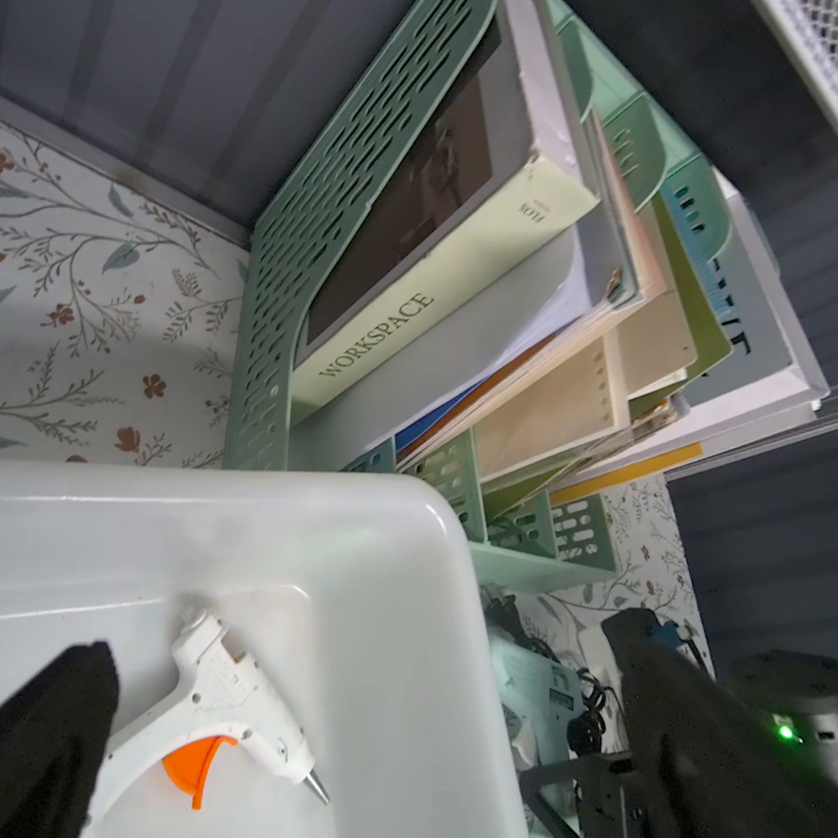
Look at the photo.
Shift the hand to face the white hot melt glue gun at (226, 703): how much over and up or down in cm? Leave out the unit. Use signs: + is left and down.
[7.3, 19.6]

